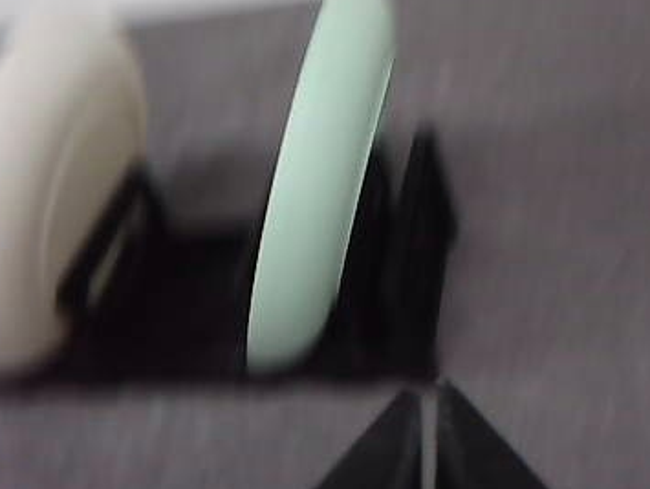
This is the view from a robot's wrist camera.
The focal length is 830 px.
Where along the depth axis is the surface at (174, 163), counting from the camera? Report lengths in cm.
about 62.1 centimeters
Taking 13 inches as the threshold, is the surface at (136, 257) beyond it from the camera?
yes
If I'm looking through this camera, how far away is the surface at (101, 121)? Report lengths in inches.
about 16.4 inches
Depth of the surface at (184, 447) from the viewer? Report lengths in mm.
about 429 millimeters
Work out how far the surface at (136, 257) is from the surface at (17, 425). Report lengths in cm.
about 10.8 centimeters
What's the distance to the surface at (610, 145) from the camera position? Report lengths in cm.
about 49.5 centimeters
